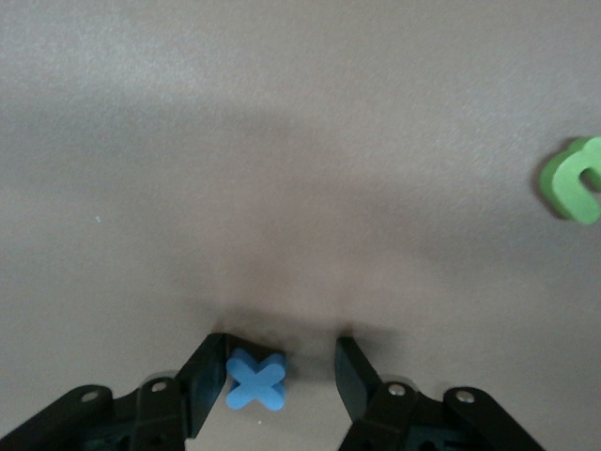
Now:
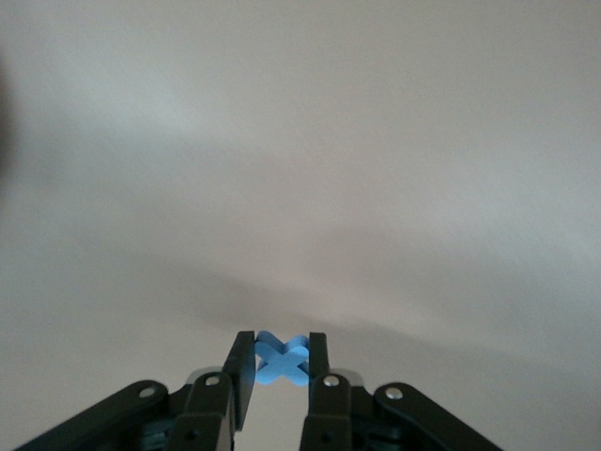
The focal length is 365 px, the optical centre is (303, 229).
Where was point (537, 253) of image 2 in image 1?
out of view
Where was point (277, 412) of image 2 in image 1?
[30, 205]
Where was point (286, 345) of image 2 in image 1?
moved
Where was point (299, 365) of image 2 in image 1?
moved
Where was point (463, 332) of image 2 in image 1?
[285, 30]
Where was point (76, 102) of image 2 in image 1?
out of view
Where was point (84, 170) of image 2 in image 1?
out of view
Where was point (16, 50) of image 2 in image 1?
out of view
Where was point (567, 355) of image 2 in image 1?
[459, 53]
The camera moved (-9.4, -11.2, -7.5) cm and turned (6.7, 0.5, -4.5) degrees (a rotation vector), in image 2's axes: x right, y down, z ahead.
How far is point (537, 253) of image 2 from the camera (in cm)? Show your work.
Match in image 1: out of view, so can't triangulate
Depth ~ 20.0 cm
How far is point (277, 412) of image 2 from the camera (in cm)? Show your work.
Match in image 1: (30, 205)
Lens distortion: small
Without the rotation = (30, 205) rotated by (-6.7, -0.5, 4.5) degrees = (27, 226)
Disparity in x = 27 - 277 = -250 px
Pixels from centre = 27 - 303 = -276 px
Depth = (focal length * move right - pixels from centre * move ahead) / disparity = (365 * (-9.4) - (-276) * (-7.5)) / (-250) = (-3431 - 2070) / (-250) = -5501 / (-250) = 22.0 cm
